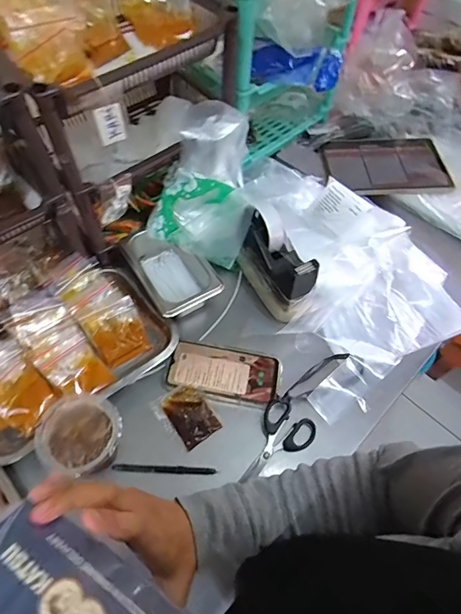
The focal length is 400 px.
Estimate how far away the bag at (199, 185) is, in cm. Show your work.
Edge pixels: (236, 109), (188, 253)
Real size across the view ≈ 23.6 cm
Size in pixels = √((236 - 188)² + (253 - 109)²) = 152 px
Depth = focal length · real size / size in pixels = 400 · 23.6 / 152 = 62.1 cm
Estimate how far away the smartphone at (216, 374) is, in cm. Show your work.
Edge pixels: (169, 364), (277, 385)
Real size across the view ≈ 16.1 cm
Size in pixels = √((277 - 169)² + (385 - 364)²) = 110 px
Depth = focal length · real size / size in pixels = 400 · 16.1 / 110 = 58.5 cm
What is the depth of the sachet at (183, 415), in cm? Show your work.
Edge pixels: (170, 391), (206, 439)
Real size across the view ≈ 8.4 cm
Size in pixels = √((206 - 170)² + (439 - 391)²) = 60 px
Depth = focal length · real size / size in pixels = 400 · 8.4 / 60 = 56.0 cm
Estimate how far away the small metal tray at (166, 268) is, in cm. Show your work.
Edge pixels: (142, 230), (195, 310)
Real size across the view ≈ 15.6 cm
Size in pixels = √((195 - 142)² + (310 - 230)²) = 96 px
Depth = focal length · real size / size in pixels = 400 · 15.6 / 96 = 65.0 cm
